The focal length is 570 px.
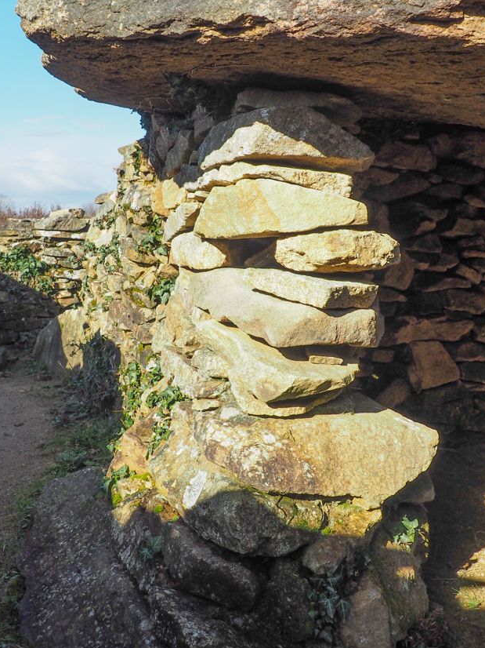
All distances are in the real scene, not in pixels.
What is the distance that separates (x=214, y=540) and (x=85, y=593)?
83 cm

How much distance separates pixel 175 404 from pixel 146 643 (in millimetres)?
1410

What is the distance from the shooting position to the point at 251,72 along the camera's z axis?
2.86 metres

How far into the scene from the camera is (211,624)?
2.48 metres

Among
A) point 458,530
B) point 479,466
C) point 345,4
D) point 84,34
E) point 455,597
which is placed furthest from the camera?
point 479,466

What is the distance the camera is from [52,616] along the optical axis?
2970mm

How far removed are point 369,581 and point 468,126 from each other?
3.01m

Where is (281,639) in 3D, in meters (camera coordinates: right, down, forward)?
(0.17, 1.38, 2.53)

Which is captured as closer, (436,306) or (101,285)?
(436,306)

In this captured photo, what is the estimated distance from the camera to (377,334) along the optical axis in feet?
11.3

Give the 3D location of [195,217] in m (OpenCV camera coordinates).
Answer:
(-0.31, -0.71, 3.77)

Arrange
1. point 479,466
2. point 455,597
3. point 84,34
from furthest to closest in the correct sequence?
point 479,466
point 455,597
point 84,34

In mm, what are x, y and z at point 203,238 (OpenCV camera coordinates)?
(-246, -539, 3535)

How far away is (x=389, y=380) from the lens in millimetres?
4611

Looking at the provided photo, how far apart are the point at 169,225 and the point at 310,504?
2.35 m

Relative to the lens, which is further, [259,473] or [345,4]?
[259,473]

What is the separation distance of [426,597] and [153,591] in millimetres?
1357

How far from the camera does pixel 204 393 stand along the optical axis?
10.6 feet

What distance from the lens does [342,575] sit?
2644 mm

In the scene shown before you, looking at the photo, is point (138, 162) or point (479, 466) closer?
point (479, 466)

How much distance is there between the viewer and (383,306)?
4.47m

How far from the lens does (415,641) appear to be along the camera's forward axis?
8.96 feet

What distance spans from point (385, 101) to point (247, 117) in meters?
0.89
